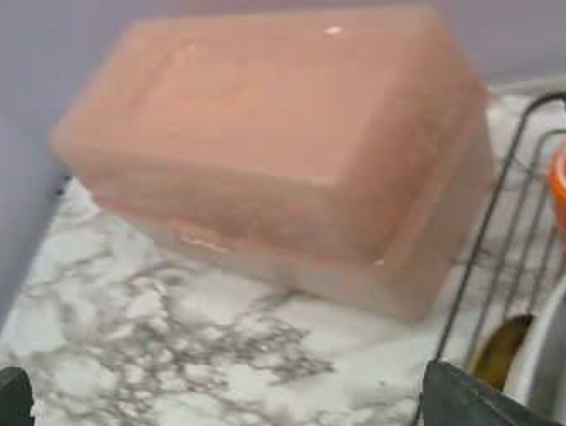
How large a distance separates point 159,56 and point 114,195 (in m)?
0.16

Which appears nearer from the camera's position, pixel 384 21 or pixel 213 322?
pixel 384 21

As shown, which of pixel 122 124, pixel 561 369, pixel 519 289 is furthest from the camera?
pixel 122 124

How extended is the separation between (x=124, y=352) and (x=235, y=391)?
7.24 inches

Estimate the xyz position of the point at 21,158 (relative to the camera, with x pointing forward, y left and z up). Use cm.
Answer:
(107.7, 42.7, 8.9)

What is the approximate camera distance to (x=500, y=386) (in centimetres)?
41.1

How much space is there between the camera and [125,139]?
65.3 cm

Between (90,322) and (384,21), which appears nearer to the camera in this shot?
(384,21)

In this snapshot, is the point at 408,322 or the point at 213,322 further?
the point at 213,322

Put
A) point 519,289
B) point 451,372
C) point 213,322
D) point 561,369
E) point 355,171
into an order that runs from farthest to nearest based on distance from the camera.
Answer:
1. point 213,322
2. point 519,289
3. point 355,171
4. point 561,369
5. point 451,372

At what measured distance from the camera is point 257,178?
532mm

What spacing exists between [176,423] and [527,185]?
43.0 centimetres

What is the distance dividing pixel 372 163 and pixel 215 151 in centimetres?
14.2

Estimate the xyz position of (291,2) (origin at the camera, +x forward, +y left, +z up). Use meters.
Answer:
(0.742, -0.008, 0.224)

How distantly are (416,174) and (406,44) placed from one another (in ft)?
0.33

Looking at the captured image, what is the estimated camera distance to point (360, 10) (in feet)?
1.90

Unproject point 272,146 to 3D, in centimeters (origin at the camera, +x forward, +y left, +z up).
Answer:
(53.6, 0.9, 5.2)

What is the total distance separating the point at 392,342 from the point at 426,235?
120 mm

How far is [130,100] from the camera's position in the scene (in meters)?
0.69

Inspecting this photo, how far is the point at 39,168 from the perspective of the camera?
1107 mm

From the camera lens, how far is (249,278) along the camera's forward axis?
758 millimetres

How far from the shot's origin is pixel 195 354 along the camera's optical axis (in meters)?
0.73

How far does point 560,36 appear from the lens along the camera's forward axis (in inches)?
27.22
